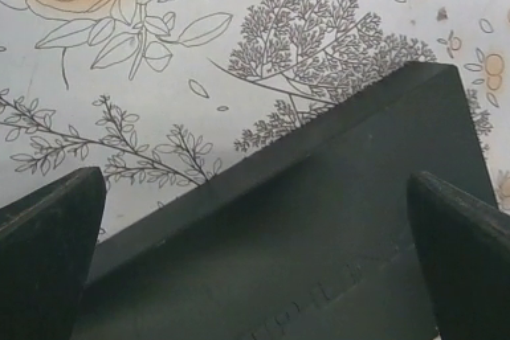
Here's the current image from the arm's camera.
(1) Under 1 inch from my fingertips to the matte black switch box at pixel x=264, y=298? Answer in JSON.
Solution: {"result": false}
